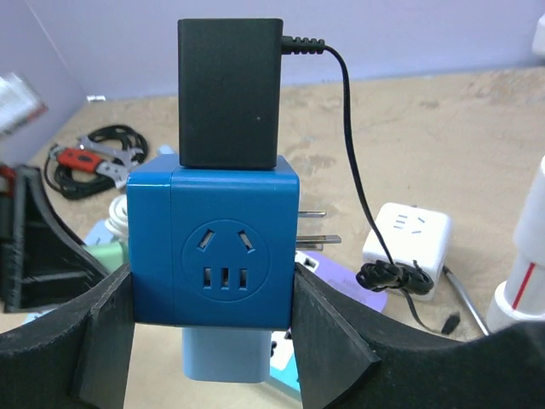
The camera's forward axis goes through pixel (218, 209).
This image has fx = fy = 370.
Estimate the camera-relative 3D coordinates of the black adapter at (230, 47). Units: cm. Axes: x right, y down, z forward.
0.4, -5.3, 12.0
